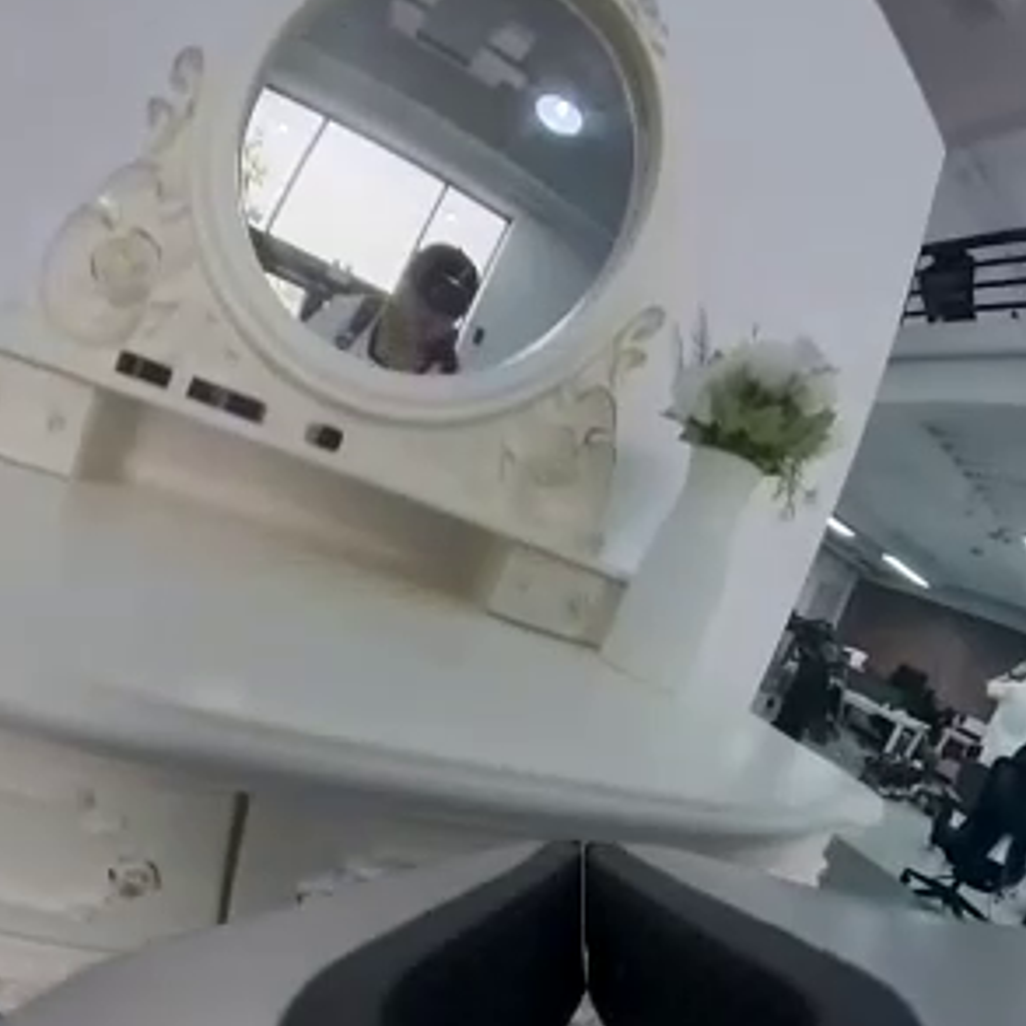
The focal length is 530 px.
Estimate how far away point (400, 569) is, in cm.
55.4
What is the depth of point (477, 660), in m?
0.380
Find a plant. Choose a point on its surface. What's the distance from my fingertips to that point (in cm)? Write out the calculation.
Where the fingertips would meet: pixel (614, 830), depth ~ 11.0 cm
Plant: pixel (761, 397), depth ~ 45.0 cm
Ahead = object depth - fingertip depth = 45.0 - 11.0 = 34.0 cm
Right of the fingertips ~ 15.8 cm
Down from the fingertips ~ -22.5 cm
Straight-line distance = sqrt(ahead**2 + right**2 + down**2) = sqrt(34.0**2 + 15.8**2 + (-22.5)**2) = 43.7 cm
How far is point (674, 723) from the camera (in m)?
0.413
